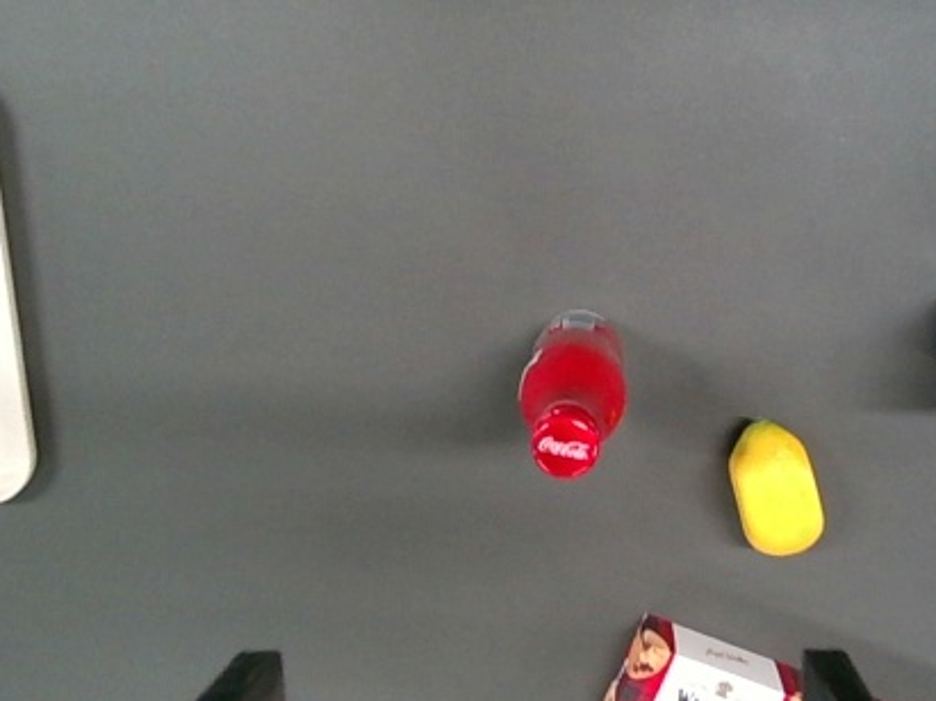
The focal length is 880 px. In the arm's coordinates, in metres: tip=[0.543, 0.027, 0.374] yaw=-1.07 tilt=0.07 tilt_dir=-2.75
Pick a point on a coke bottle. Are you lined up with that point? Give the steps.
Coke bottle: at (570, 388)
Spot straight below the gripper: (574, 373)
Error right in the picture ≈ -0.002 m
Error up in the picture ≈ -0.004 m
Picture right, in the arm's axes = (cos(yaw), sin(yaw)) = (cos(-1.07), sin(-1.07)) = (0.480, -0.877)
Picture up, in the arm's axes = (-sin(yaw), cos(yaw)) = (0.877, 0.480)
Move = error right × picture right + error up × picture up = -0.002 × (0.480, -0.877) + (-0.004) × (0.877, 0.480) = (-0.004, 0.000) m
New position = tip + move = (0.543, 0.027) + (-0.004, 0.000) = (0.539, 0.027) m
Distance to move = √((-0.004)² + 0.000²) = 0.004 m
Lined up (within 0.02 m)? 0.004 < 0.02, so yes
